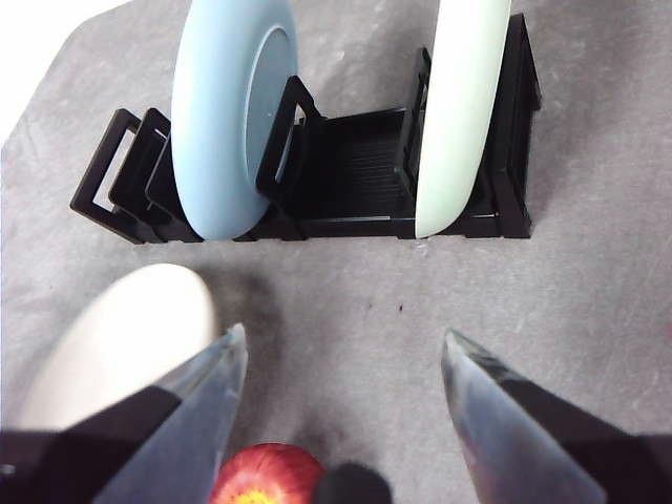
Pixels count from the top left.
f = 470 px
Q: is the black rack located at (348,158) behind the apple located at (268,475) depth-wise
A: yep
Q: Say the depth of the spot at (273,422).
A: 0.340 metres
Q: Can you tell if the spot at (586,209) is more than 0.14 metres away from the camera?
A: yep
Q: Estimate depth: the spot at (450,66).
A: 0.188 metres
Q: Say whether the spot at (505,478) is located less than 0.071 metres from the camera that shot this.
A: nope
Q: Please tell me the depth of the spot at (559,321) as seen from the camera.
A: 0.282 metres
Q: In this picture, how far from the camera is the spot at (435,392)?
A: 0.298 metres
